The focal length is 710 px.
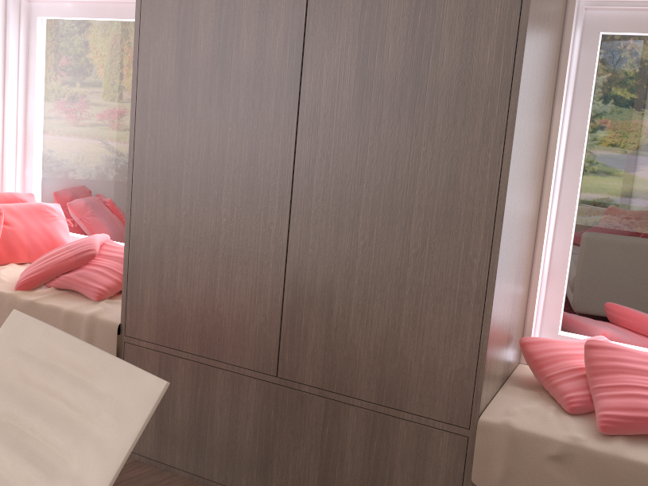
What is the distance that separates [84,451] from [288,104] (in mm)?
1221

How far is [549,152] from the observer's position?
2.52 meters

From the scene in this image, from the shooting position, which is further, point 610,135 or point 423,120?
point 610,135

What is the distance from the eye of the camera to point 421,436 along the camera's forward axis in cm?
222

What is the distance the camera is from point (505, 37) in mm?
1963

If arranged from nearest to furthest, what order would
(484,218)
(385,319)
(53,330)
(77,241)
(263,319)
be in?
(53,330) → (484,218) → (385,319) → (263,319) → (77,241)

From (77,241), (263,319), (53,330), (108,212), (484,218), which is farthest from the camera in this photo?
(108,212)

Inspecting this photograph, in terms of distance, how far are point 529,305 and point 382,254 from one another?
0.73 m

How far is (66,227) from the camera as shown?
369cm

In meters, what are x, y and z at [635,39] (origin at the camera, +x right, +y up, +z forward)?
(1.10, 0.72, 2.46)

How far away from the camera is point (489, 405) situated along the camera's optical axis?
2.22 meters

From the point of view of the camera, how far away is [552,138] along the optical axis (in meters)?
2.51

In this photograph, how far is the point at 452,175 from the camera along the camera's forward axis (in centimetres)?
208

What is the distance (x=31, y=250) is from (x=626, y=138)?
274 centimetres

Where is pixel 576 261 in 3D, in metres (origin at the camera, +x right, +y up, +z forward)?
(0.95, -0.07, 2.64)

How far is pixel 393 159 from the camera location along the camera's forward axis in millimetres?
2158

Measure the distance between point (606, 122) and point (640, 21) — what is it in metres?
0.37

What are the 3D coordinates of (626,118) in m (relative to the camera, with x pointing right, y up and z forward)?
(1.09, 0.45, 2.50)

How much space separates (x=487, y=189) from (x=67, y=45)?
8.48ft

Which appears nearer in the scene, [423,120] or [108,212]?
[423,120]

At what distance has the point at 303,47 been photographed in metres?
2.26

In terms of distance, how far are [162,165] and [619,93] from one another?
1.67 m
